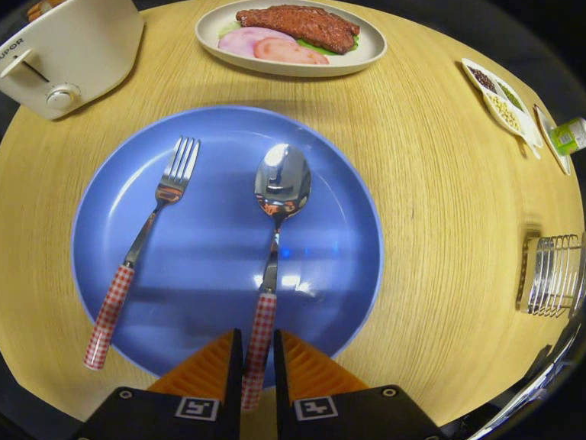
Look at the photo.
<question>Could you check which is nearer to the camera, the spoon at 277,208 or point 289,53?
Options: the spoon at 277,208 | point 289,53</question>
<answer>the spoon at 277,208</answer>
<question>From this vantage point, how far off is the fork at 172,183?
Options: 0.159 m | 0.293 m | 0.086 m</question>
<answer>0.159 m</answer>
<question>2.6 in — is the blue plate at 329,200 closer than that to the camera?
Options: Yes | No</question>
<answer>No</answer>
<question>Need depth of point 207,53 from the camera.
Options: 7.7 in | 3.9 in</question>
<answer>7.7 in</answer>
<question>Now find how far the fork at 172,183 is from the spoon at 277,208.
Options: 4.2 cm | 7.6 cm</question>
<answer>7.6 cm</answer>
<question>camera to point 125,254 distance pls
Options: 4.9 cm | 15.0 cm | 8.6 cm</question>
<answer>15.0 cm</answer>
